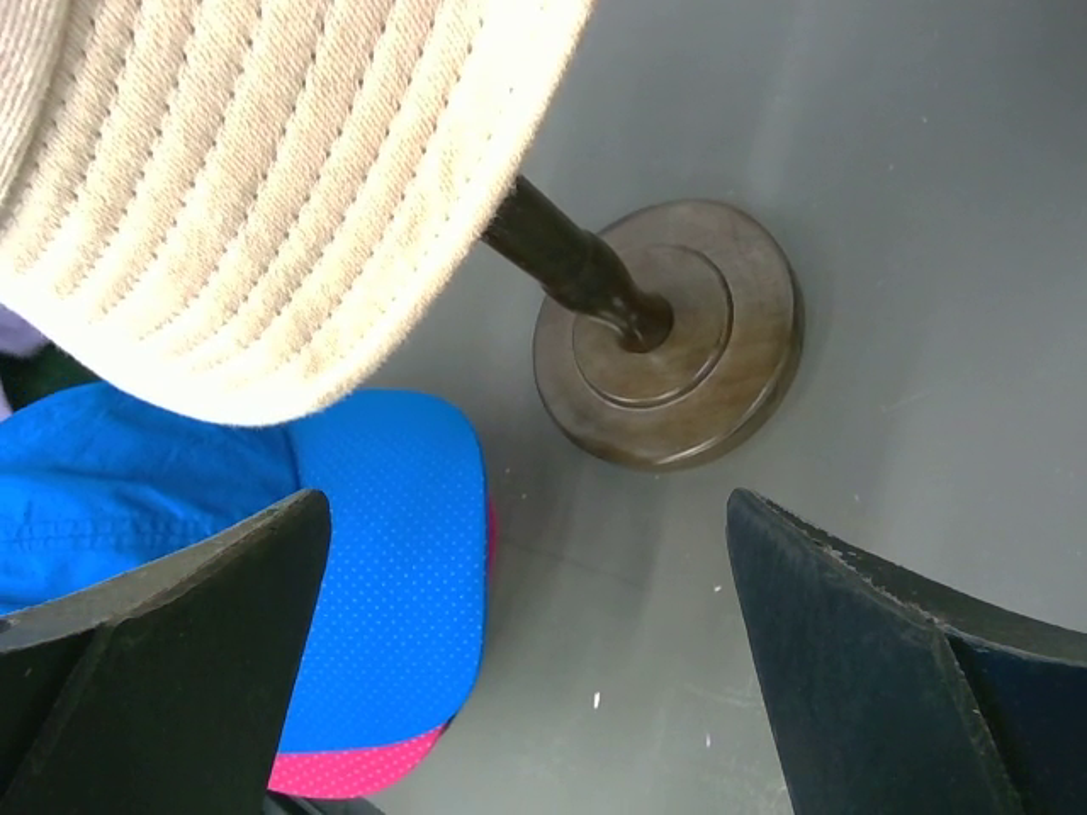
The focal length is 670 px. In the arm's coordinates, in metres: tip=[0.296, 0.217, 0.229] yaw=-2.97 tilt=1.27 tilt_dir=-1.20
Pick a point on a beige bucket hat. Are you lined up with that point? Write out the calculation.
Beige bucket hat: pixel (247, 185)
Going straight down, the gripper lands at: (771, 581)
Error right in the image ≈ -0.006 m
Error up in the image ≈ 0.040 m
Image right, in the arm's axes = (cos(yaw), sin(yaw)) = (cos(-2.97), sin(-2.97)) = (-0.985, -0.171)
Image up, in the arm's axes = (-sin(yaw), cos(yaw)) = (0.171, -0.985)
Move = error right × image right + error up × image up = -0.006 × (-0.985, -0.171) + 0.040 × (0.171, -0.985) = (0.013, -0.038) m
New position = tip + move = (0.296, 0.217) + (0.013, -0.038) = (0.309, 0.179) m
Distance to move = √(0.013² + (-0.038)²) = 0.040 m
Lined up (within 0.02 m)? 0.040 ≥ 0.02, so no
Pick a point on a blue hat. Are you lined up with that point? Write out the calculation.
Blue hat: pixel (114, 483)
Going straight down, the gripper lands at: (771, 581)
Error right in the image ≈ -0.190 m
Error up in the image ≈ 0.028 m
Image right, in the arm's axes = (cos(yaw), sin(yaw)) = (cos(-2.97), sin(-2.97)) = (-0.985, -0.171)
Image up, in the arm's axes = (-sin(yaw), cos(yaw)) = (0.171, -0.985)
Move = error right × image right + error up × image up = -0.190 × (-0.985, -0.171) + 0.028 × (0.171, -0.985) = (0.192, 0.005) m
New position = tip + move = (0.296, 0.217) + (0.192, 0.005) = (0.488, 0.222) m
Distance to move = √(0.192² + 0.005²) = 0.192 m
Lined up (within 0.02 m)? 0.192 ≥ 0.02, so no
